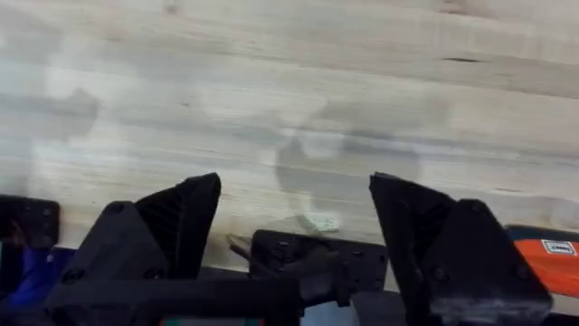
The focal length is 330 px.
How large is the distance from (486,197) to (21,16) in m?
0.706

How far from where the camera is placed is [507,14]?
1.442 ft

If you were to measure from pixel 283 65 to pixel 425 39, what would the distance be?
0.196 metres

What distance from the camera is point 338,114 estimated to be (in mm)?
466

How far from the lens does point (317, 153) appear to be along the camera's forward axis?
0.474m

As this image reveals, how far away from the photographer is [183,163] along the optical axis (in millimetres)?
484

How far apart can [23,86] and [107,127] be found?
0.134m

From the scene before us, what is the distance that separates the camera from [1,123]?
488 millimetres

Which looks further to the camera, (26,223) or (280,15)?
(26,223)

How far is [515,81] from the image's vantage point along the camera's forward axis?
0.451 metres

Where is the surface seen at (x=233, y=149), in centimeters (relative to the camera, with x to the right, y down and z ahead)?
(-8.6, -1.2, 47.9)

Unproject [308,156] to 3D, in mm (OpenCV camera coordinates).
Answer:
(21, -3, 476)

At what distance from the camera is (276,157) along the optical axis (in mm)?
478

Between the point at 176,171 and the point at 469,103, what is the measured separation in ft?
1.400

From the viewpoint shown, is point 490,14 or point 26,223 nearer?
point 490,14

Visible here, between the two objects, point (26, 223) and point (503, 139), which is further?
point (26, 223)

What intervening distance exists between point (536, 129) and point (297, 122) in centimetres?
33.1

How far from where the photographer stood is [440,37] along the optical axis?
44.7 centimetres

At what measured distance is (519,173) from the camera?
1.527 feet

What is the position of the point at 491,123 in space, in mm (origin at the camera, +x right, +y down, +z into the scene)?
(275, -48, 459)

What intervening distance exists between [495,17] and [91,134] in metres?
0.587
